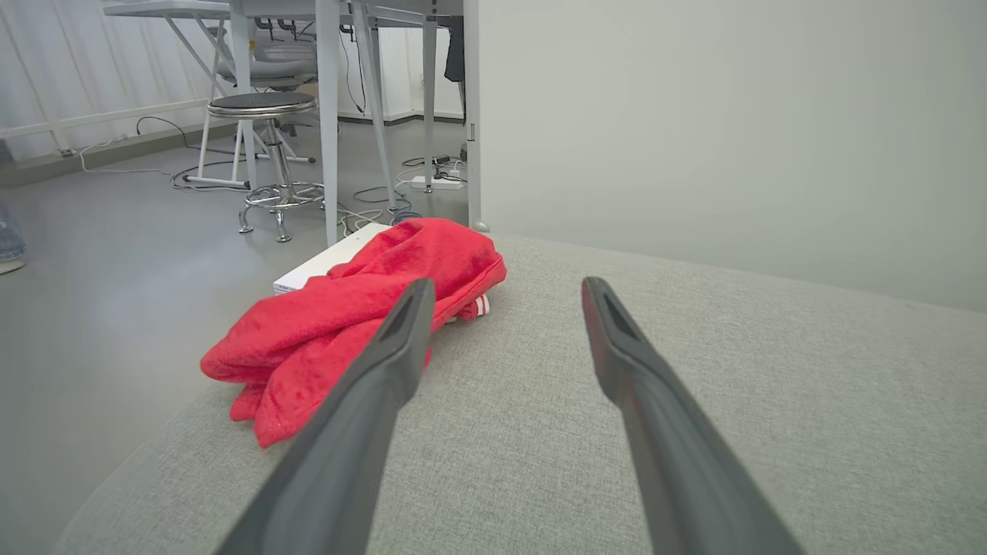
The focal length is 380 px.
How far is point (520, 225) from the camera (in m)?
0.820
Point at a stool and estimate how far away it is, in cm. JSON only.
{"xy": [277, 151], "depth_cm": 131.5}
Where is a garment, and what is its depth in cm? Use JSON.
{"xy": [363, 308], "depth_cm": 27.3}
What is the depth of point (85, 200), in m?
1.741
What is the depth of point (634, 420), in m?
0.071
